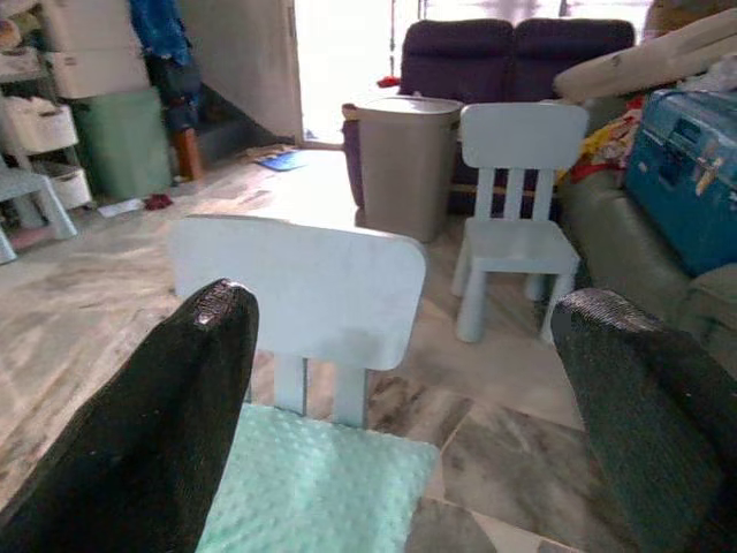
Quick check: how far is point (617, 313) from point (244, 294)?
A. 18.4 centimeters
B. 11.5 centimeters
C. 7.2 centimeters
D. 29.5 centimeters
C. 7.2 centimeters

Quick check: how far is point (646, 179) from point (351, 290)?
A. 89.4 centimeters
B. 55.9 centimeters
A. 89.4 centimeters

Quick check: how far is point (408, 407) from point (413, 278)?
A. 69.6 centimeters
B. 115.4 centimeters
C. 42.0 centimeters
A. 69.6 centimeters

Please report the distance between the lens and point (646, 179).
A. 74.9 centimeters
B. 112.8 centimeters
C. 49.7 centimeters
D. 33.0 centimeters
B. 112.8 centimeters

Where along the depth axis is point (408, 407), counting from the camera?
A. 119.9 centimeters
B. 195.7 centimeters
A. 119.9 centimeters

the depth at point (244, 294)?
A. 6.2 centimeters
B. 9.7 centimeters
B. 9.7 centimeters

